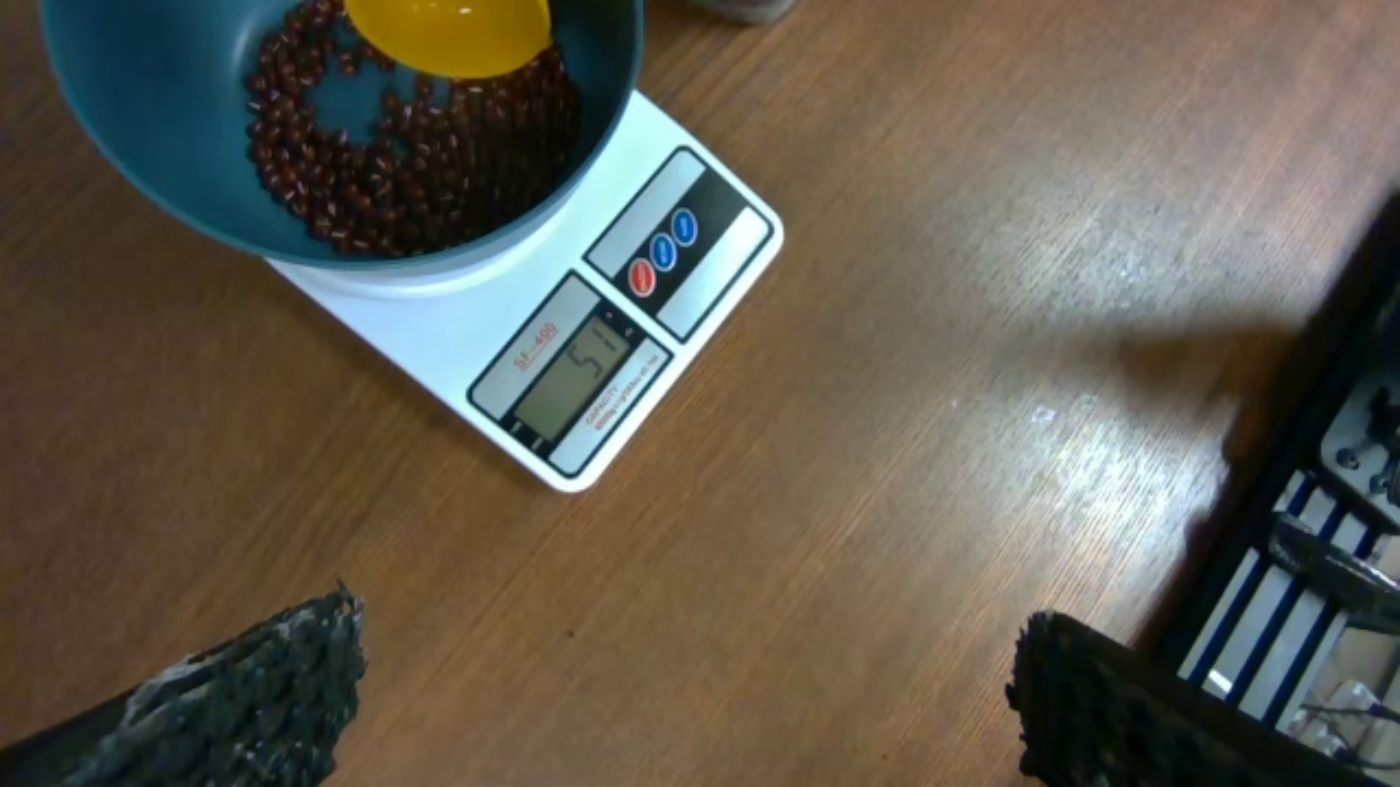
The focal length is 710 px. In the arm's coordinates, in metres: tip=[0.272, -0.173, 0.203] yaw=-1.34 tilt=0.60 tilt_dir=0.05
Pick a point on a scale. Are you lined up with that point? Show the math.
Scale: at (547, 335)
Spot straight below the gripper: (638, 540)
Error right in the image ≈ -0.039 m
Error up in the image ≈ 0.083 m
Image right, in the arm's axes = (cos(yaw), sin(yaw)) = (cos(-1.34), sin(-1.34)) = (0.229, -0.973)
Image up, in the arm's axes = (-sin(yaw), cos(yaw)) = (0.973, 0.229)
Move = error right × image right + error up × image up = -0.039 × (0.229, -0.973) + 0.083 × (0.973, 0.229) = (0.072, 0.057) m
Target = tip + move = (0.272, -0.173) + (0.072, 0.057) = (0.344, -0.116) m
Length of the move = √(0.072² + 0.057²) = 0.092 m
Lined up (within 0.02 m)? 0.092 ≥ 0.02, so no
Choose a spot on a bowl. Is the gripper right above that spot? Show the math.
Bowl: at (154, 57)
Spot straight below the gripper: (638, 540)
Error right in the image ≈ -0.162 m
Error up in the image ≈ 0.158 m
Image right, in the arm's axes = (cos(yaw), sin(yaw)) = (cos(-1.34), sin(-1.34)) = (0.229, -0.973)
Image up, in the arm's axes = (-sin(yaw), cos(yaw)) = (0.973, 0.229)
Move = error right × image right + error up × image up = -0.162 × (0.229, -0.973) + 0.158 × (0.973, 0.229) = (0.117, 0.194) m
Target = tip + move = (0.272, -0.173) + (0.117, 0.194) = (0.389, 0.021) m
Length of the move = √(0.117² + 0.194²) = 0.227 m
Lined up (within 0.02 m)? 0.227 ≥ 0.02, so no
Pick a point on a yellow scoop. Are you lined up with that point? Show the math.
Yellow scoop: at (469, 40)
Spot straight below the gripper: (638, 540)
Error right in the image ≈ -0.070 m
Error up in the image ≈ 0.190 m
Image right, in the arm's axes = (cos(yaw), sin(yaw)) = (cos(-1.34), sin(-1.34)) = (0.229, -0.973)
Image up, in the arm's axes = (-sin(yaw), cos(yaw)) = (0.973, 0.229)
Move = error right × image right + error up × image up = -0.070 × (0.229, -0.973) + 0.190 × (0.973, 0.229) = (0.169, 0.112) m
Target = tip + move = (0.272, -0.173) + (0.169, 0.112) = (0.441, -0.061) m
Length of the move = √(0.169² + 0.112²) = 0.203 m
Lined up (within 0.02 m)? 0.203 ≥ 0.02, so no
